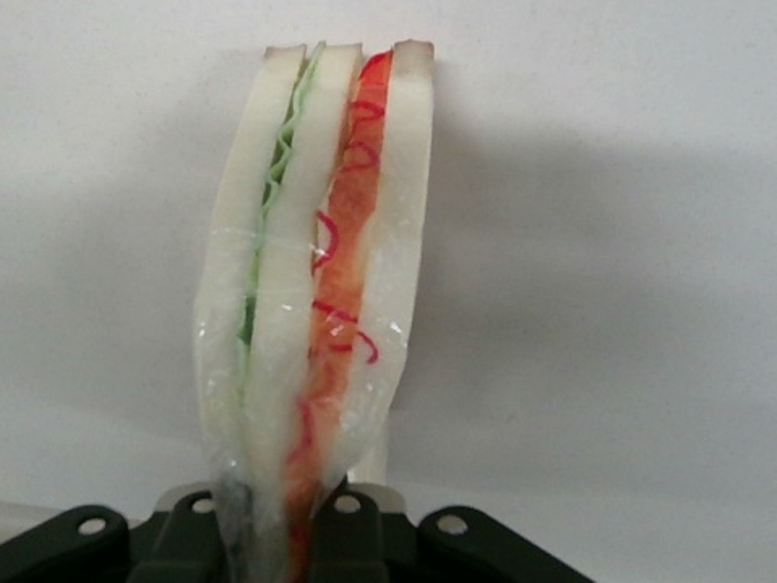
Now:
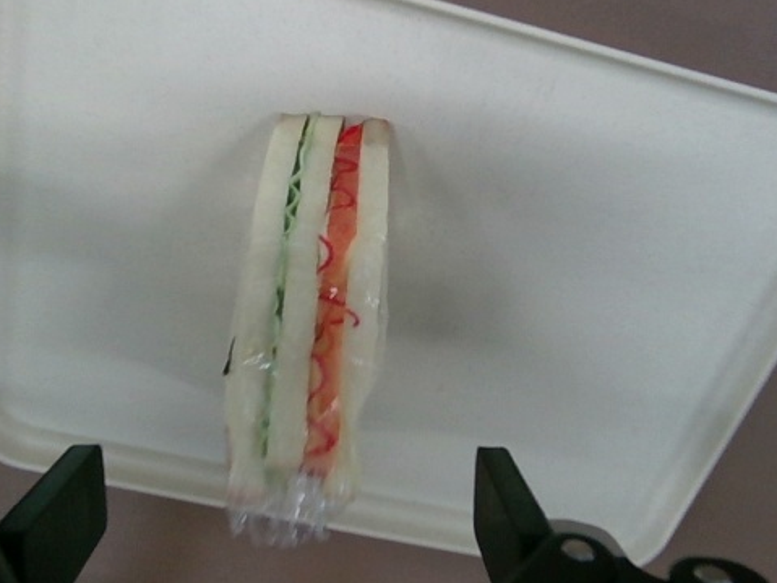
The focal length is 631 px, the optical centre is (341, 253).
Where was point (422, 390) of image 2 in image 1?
[488, 422]
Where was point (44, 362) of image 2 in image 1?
[1, 420]
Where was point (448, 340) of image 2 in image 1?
[517, 350]
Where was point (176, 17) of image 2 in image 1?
out of view
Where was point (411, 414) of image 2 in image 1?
[476, 456]
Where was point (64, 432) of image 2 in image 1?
[37, 506]
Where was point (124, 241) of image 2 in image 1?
[76, 254]
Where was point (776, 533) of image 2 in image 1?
out of view
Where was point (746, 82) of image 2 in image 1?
out of view
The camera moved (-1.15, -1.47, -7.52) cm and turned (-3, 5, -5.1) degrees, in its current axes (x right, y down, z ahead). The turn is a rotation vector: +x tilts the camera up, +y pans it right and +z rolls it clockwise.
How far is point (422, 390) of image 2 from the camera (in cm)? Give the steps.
In image 1: (488, 422)
Lens distortion: small
Corrected for the turn = (488, 422) rotated by (3, -5, 5.1) degrees = (416, 394)
Parallax in x = 416 - 422 = -6 px, too small to triangulate
Depth ≈ 31.4 cm
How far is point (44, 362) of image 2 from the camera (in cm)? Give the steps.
In image 1: (1, 420)
Lens distortion: small
Corrected for the turn = (1, 420) rotated by (3, -5, 5.1) degrees = (-82, 359)
Parallax in x = -82 - 44 = -126 px
Pixels from centre = -82 - 341 = -423 px
Depth = (focal length * move right - pixels from centre * move ahead) / parallax = (631 * (-1.15) - (-423) * (-7.52)) / (-126) = (-725.65 - 3180.96) / (-126) = -3906.61 / (-126) = 31.0 cm
